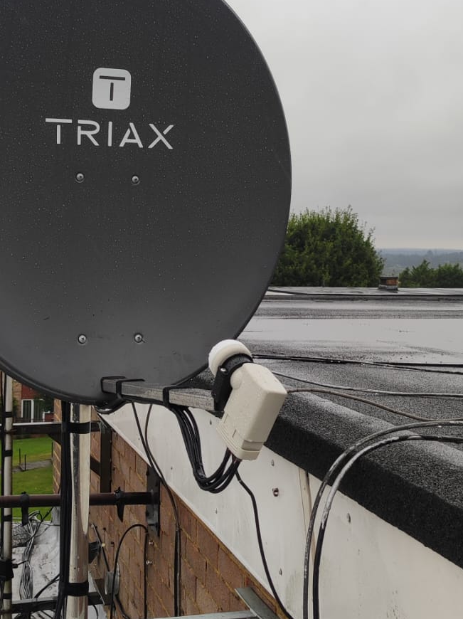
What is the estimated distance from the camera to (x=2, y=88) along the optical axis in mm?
1736

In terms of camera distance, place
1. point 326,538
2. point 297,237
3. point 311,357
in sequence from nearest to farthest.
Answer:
point 326,538, point 311,357, point 297,237

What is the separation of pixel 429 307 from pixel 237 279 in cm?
518

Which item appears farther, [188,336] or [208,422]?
[208,422]

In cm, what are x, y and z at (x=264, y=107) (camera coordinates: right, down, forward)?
(8, -47, 196)

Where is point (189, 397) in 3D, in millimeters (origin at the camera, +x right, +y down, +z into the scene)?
(-75, 150, 1501)

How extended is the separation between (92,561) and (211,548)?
273cm

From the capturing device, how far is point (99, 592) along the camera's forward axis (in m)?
4.88

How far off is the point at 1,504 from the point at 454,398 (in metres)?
2.56

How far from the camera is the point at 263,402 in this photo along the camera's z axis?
1.17m

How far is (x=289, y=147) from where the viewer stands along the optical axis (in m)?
1.99

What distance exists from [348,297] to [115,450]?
3992mm

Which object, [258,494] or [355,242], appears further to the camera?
[355,242]

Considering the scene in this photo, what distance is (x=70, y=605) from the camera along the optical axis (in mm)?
2408

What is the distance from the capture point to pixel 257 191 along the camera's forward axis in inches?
78.1

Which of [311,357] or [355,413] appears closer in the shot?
[355,413]

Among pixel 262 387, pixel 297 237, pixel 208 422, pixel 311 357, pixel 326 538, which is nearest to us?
pixel 262 387

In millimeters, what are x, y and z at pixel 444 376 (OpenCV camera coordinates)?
(632, 193, 2630)

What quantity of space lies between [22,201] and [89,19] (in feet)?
1.40

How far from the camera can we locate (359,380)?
2.39m

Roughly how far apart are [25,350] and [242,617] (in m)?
0.81

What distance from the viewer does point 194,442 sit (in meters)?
1.54

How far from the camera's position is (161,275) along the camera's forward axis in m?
1.93
